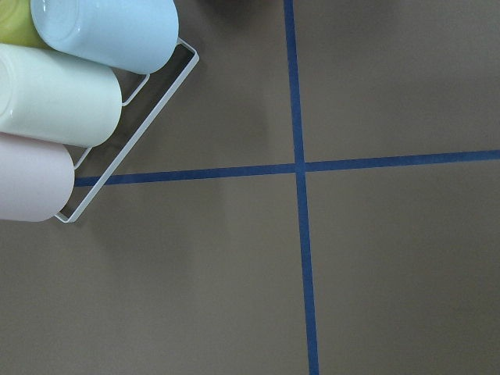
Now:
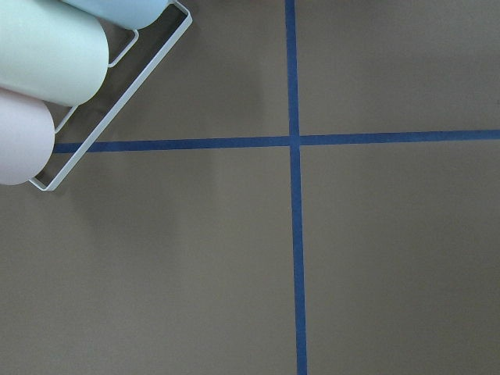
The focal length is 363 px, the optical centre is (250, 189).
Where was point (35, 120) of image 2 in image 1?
[57, 164]
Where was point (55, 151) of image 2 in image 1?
[75, 186]
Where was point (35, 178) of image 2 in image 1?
[59, 212]
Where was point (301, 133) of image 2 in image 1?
[306, 160]
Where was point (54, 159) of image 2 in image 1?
[74, 193]
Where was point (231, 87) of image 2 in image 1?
[238, 119]
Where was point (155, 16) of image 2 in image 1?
[164, 60]
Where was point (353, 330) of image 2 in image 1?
[364, 351]
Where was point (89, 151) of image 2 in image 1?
[106, 184]
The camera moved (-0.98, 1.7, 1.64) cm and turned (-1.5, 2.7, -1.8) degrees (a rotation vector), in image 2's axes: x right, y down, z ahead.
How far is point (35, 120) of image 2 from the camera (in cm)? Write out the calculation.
Match in image 1: (57, 164)
Lens distortion: small
With the camera's turn undone = (57, 164) rotated by (1.5, -2.7, 1.8) degrees = (35, 147)
Parallax in y = 147 − 120 = 27 px
Pixels from centre = 147 − 189 = -42 px
Depth = (focal length × move down − pixels from centre × move ahead) / parallax = (363 × 1.7 − (-42) × 1.64) / 27 = (617.1 − (-68.88)) / 27 = 685.98 / 27 = 25.4 cm
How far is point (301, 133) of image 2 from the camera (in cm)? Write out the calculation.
Match in image 1: (306, 160)
Lens distortion: small
With the camera's turn undone = (306, 160) rotated by (1.5, -2.7, 1.8) degrees = (290, 152)
Parallax in y = 152 − 133 = 19 px
Pixels from centre = 152 − 189 = -37 px
Depth = (focal length × move down − pixels from centre × move ahead) / parallax = (363 × 1.7 − (-37) × 1.64) / 19 = (617.1 − (-60.68)) / 19 = 677.78 / 19 = 35.7 cm
